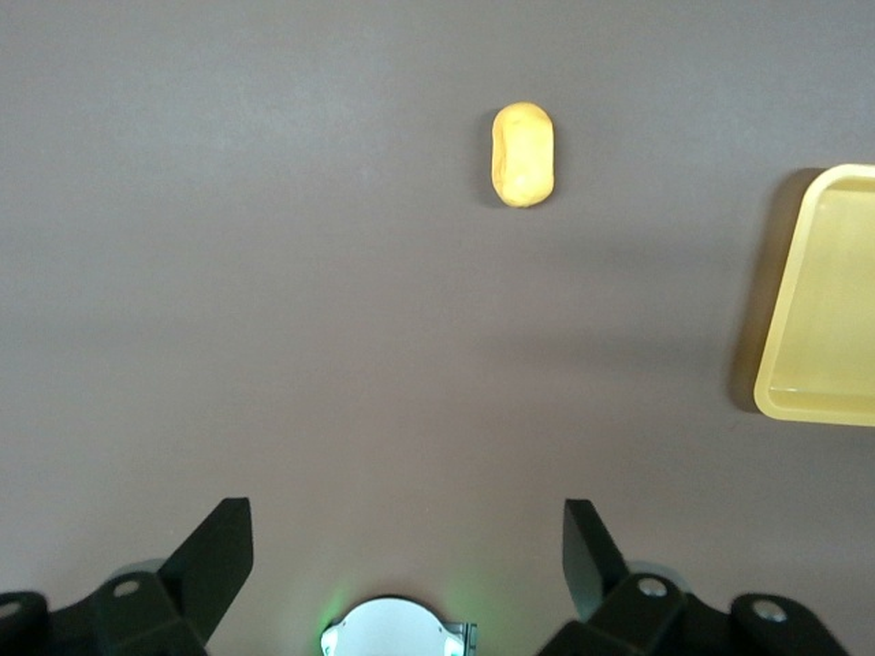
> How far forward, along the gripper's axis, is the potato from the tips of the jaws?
316mm ahead.
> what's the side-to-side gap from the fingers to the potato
For the potato: 81mm right.
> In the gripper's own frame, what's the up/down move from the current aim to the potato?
Move 192mm up.
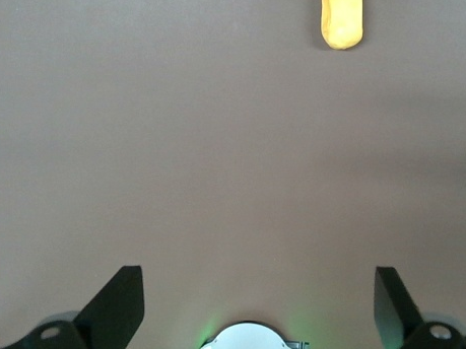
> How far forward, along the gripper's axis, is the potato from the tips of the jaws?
372mm ahead.
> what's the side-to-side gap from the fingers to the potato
For the potato: 86mm right.
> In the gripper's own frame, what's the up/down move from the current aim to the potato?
Move 200mm up.
